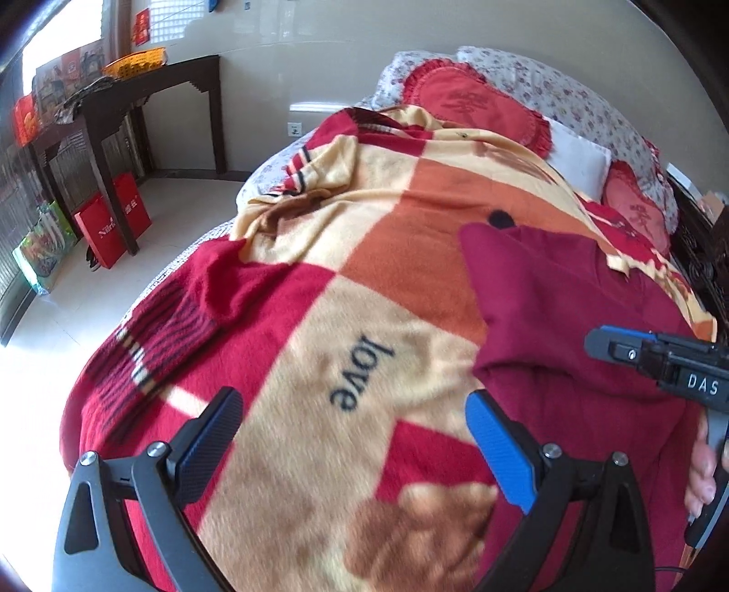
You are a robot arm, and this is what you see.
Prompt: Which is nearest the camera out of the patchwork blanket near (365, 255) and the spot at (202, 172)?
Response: The patchwork blanket near (365, 255)

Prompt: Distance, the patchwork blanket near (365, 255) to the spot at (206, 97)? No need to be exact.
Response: 1663 mm

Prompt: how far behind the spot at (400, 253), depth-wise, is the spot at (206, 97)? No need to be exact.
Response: 838 mm

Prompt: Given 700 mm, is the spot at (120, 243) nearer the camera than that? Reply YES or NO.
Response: NO

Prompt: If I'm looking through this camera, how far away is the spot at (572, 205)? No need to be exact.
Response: 304 mm

